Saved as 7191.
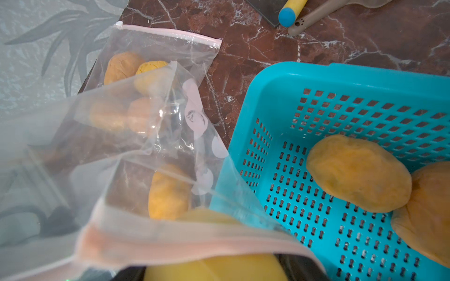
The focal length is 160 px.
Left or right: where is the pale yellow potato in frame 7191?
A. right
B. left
B. left
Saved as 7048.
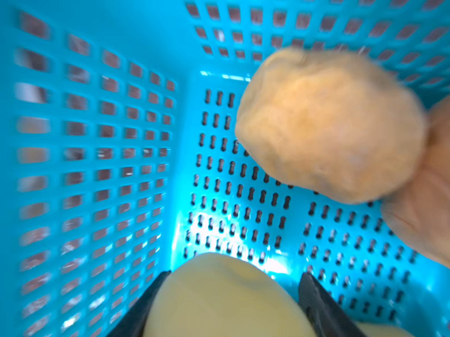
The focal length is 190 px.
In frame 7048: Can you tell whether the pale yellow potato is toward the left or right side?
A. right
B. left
A. right
